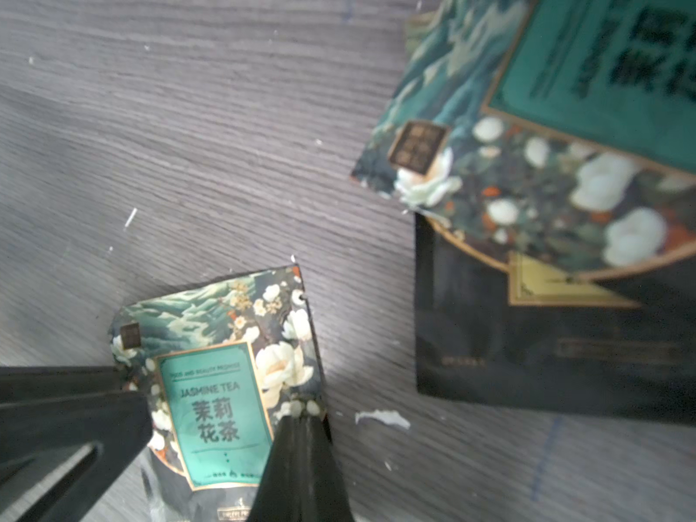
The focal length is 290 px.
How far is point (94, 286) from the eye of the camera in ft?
0.352

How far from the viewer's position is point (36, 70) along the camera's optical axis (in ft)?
0.336

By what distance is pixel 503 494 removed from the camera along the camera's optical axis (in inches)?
3.30

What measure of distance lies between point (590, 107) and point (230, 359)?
0.100 metres

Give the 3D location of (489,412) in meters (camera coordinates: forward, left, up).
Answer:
(0.082, -0.036, -0.037)

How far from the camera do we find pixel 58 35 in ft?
0.322

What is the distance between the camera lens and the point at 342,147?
82mm

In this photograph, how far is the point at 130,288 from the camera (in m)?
0.103

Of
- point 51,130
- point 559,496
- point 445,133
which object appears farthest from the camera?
point 51,130

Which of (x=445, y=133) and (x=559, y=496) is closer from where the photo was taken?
(x=445, y=133)

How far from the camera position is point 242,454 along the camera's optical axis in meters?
0.090

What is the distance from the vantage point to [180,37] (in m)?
0.089

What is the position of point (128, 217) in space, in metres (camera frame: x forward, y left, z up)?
(0.100, 0.083, 0.015)

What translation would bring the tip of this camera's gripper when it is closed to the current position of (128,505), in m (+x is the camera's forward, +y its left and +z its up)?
(0.020, 0.082, -0.048)

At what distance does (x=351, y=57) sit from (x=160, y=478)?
0.479 ft

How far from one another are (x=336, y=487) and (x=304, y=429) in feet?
0.067

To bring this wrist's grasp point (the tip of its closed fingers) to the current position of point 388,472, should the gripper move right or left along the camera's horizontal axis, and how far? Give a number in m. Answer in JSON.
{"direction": "right", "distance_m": 0.024}

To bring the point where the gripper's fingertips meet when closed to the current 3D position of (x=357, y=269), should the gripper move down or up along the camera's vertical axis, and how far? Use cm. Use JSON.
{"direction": "up", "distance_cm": 4.9}

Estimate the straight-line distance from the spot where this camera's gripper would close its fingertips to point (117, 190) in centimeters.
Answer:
10.7

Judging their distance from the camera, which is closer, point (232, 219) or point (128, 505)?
point (232, 219)

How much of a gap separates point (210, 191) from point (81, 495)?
8.8cm

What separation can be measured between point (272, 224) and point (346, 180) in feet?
0.085

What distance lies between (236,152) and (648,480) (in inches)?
5.15

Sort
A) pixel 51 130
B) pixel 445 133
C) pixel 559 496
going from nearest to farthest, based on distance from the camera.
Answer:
pixel 445 133, pixel 559 496, pixel 51 130

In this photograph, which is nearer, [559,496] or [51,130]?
[559,496]

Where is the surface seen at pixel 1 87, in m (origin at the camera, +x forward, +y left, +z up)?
(0.107, 0.151, 0.071)

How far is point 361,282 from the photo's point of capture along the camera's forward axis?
3.37 inches
